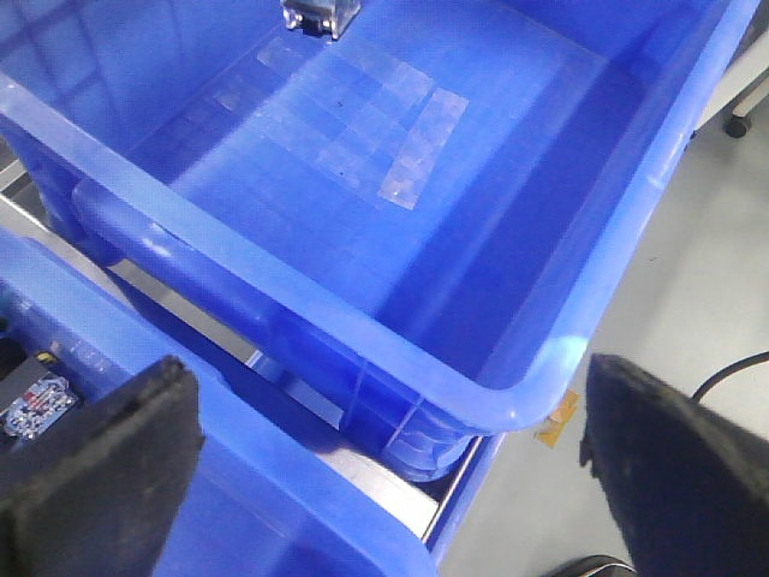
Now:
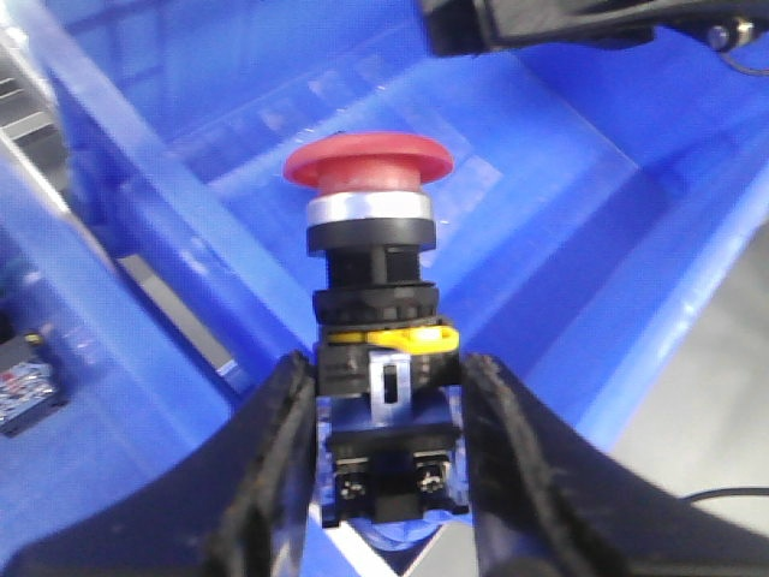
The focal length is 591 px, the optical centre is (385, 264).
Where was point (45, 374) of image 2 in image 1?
[62, 387]
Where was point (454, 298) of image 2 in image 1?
[443, 234]
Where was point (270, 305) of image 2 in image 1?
[234, 271]
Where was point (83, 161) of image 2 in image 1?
[45, 181]
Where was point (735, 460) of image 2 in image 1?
out of view
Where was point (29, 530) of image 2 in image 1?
hidden
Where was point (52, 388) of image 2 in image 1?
[71, 398]
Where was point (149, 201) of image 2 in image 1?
[101, 199]
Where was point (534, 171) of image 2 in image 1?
[501, 89]
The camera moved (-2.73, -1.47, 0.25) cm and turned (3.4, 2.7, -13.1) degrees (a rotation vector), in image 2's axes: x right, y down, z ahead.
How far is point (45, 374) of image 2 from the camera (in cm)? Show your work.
Same point in image 1: (62, 387)
Lens distortion: small
With the camera's turn undone = (62, 387) rotated by (-3.4, -2.7, 13.1) degrees = (-3, 345)
Disparity in x = -3 - 45 = -48 px
Pixels from centre = -3 - 385 = -388 px
Depth = (focal length × move right - pixels from centre × move ahead) / disparity = (591 × (-2.73) - (-388) × 0.25) / (-48) = (-1613.43 - (-97)) / (-48) = -1516.43 / (-48) = 31.6 cm
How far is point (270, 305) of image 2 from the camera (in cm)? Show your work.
Same point in image 1: (234, 271)
Lens distortion: small
With the camera's turn undone = (234, 271) rotated by (-3.4, -2.7, 13.1) degrees = (202, 268)
Disparity in x = 202 - 270 = -68 px
Pixels from centre = 202 - 385 = -183 px
Depth = (focal length × move right - pixels from centre × move ahead) / disparity = (591 × (-2.73) - (-183) × 0.25) / (-68) = (-1613.43 - (-45.75)) / (-68) = -1567.68 / (-68) = 23.1 cm
